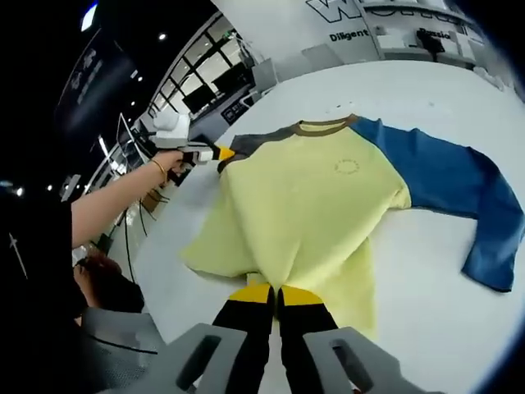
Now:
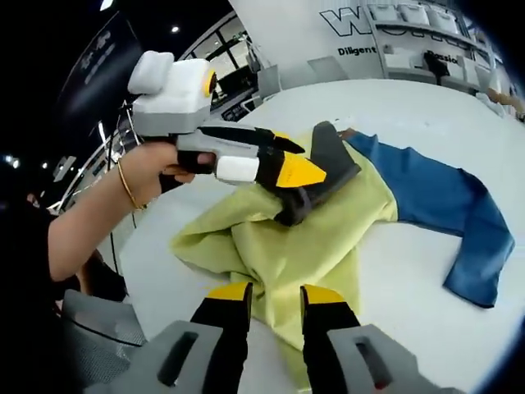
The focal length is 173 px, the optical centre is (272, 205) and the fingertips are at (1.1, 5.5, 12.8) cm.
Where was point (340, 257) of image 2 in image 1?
[353, 249]
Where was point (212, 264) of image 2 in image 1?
[224, 269]
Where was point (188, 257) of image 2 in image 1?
[199, 265]
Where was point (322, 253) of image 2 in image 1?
[333, 247]
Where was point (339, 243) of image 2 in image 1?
[350, 235]
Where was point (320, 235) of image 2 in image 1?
[330, 229]
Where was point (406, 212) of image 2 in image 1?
[419, 197]
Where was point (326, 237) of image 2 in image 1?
[336, 230]
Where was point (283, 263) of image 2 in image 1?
[292, 261]
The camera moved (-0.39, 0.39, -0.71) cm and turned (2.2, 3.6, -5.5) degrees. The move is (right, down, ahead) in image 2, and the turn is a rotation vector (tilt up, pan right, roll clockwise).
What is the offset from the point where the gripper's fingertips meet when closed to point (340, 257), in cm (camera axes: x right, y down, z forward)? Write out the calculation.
Same point in image 1: (353, 249)
Lens distortion: small
Corrected for the turn = (353, 249) rotated by (-2.2, -3.6, 5.5) degrees = (336, 262)
Disparity in y = 262 - 257 = 5 px, too small to triangulate
Depth by eye ≈ 14.8 cm
Right of the camera ≈ 6.4 cm
Down from the camera ≈ 4.8 cm
Offset = (right, down, depth) - fingertips = (6.4, 4.8, 14.8) - (1.1, 5.5, 12.8) = (5.3, -0.7, 2.0) cm
Between the fingers? no
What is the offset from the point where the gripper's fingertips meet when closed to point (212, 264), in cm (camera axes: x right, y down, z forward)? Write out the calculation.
Same point in image 1: (224, 269)
Lens distortion: small
Corrected for the turn = (224, 269) rotated by (-2.2, -3.6, 5.5) degrees = (205, 272)
Disparity in y = 272 - 264 = 8 px, too small to triangulate
Depth by eye ≈ 20.9 cm
Right of the camera ≈ -7.9 cm
Down from the camera ≈ 7.8 cm
Offset = (right, down, depth) - fingertips = (-7.9, 7.8, 20.9) - (1.1, 5.5, 12.8) = (-9.0, 2.3, 8.1) cm
Between the fingers? no
